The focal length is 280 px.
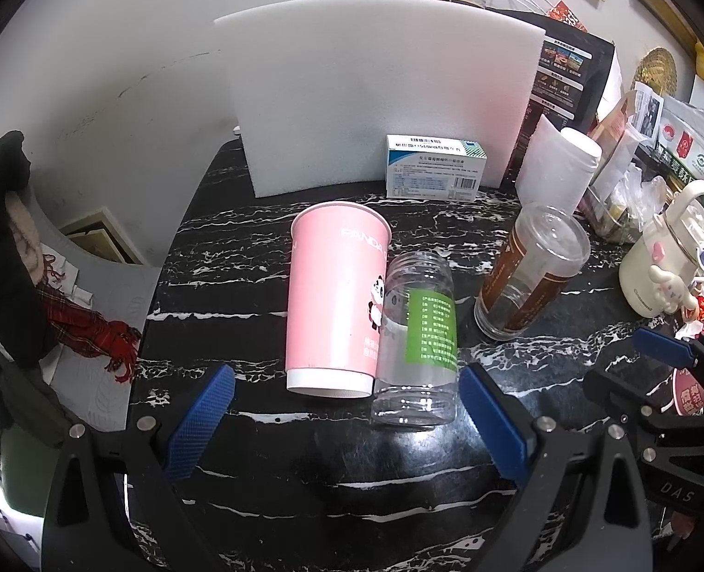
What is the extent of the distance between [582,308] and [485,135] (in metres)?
0.243

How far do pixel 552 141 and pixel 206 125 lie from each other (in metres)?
0.591

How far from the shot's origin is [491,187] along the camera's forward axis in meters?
0.365

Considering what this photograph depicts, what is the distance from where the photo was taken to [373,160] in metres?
0.342

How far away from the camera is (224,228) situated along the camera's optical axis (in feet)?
1.091

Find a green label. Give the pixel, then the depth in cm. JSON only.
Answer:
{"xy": [420, 334], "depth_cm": 18.2}

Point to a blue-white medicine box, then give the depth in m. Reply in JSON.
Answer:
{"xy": [434, 175], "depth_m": 0.315}

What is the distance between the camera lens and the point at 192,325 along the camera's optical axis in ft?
0.839

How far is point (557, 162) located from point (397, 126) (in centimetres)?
20.2

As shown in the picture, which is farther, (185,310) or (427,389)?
(185,310)

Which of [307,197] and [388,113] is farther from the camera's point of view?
[307,197]

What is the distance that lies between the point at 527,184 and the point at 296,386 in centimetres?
37.5

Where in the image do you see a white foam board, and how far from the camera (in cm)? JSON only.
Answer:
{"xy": [381, 99], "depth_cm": 26.8}

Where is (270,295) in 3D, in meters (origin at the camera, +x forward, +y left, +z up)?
(0.273, 0.081, -0.010)

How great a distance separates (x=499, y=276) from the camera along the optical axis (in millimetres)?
195

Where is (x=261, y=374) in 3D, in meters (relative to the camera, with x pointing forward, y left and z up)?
(0.228, 0.078, -0.077)

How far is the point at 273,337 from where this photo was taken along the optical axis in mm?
248

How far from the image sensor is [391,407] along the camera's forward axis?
166 millimetres

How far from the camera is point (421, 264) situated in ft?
0.712

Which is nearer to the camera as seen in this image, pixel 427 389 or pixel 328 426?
pixel 427 389

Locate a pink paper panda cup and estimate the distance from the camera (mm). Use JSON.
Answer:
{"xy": [337, 302], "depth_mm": 188}

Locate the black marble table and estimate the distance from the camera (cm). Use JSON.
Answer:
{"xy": [242, 288], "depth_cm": 27.9}
